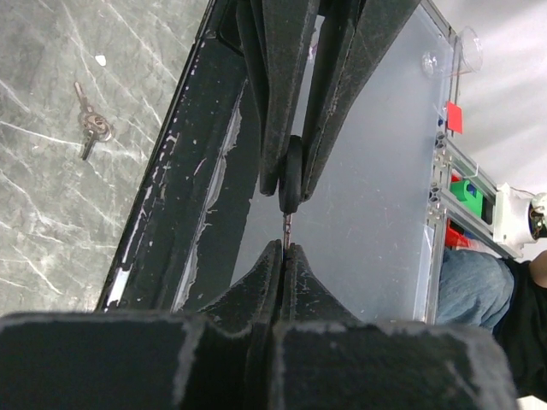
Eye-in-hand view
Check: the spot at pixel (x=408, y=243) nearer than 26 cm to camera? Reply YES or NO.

NO

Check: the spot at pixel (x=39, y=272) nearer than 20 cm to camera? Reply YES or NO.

NO

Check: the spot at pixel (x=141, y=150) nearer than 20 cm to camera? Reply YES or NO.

NO

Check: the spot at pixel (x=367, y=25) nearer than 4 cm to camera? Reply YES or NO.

NO

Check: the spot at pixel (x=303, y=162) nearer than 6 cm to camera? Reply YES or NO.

NO

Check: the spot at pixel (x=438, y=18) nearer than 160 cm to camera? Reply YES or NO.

YES

